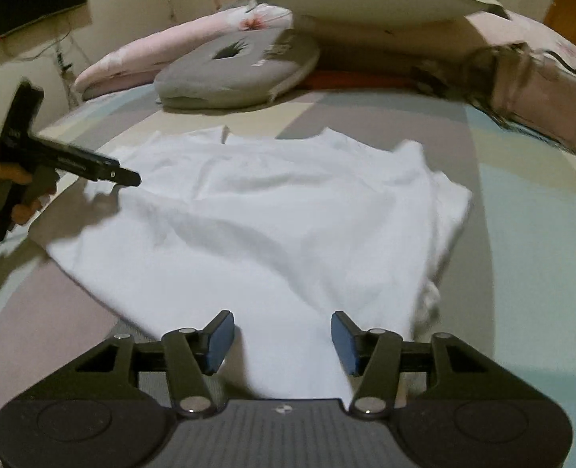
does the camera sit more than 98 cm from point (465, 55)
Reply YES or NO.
NO.
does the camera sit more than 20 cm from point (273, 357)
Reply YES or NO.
NO.
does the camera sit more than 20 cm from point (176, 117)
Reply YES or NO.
YES.
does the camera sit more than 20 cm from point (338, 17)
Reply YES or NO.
YES.
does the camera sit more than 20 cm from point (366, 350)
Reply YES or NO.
NO.
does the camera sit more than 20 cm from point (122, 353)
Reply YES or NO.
NO.
